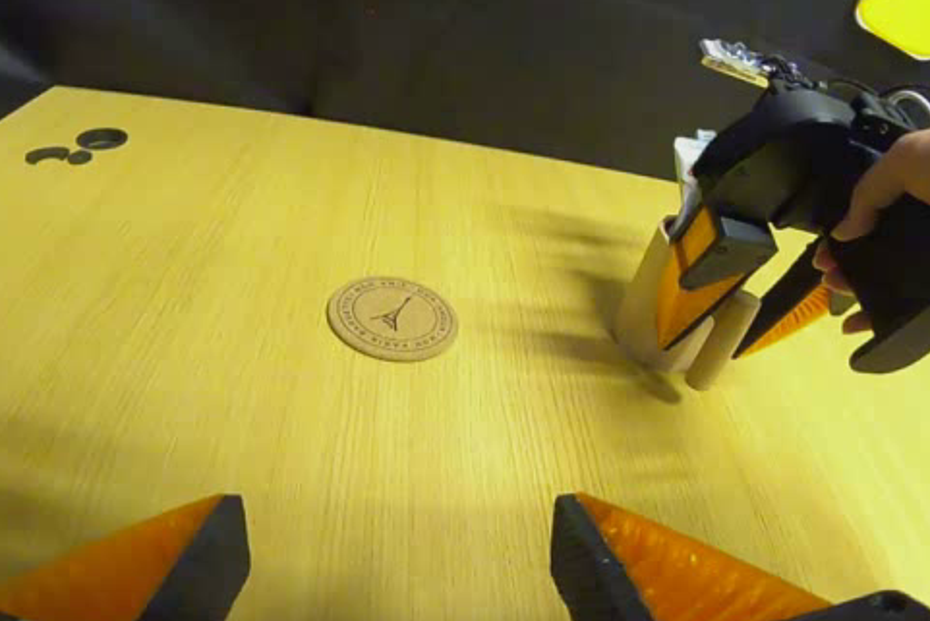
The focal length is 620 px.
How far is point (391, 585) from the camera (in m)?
0.25
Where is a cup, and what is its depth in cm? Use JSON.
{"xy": [637, 308], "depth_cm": 42.3}
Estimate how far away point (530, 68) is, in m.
0.63
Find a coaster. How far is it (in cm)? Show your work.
Location: (393, 318)
Opposite edges: (325, 311), (458, 327)
Size in the image = √((458 − 325)² + (327 − 311)²) = 134 px
Physical size ≈ 9.3 cm
Distance = focal length × physical size ÷ size in the image = 620 × 9.3 ÷ 134 = 43.0 cm
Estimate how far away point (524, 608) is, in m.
0.24
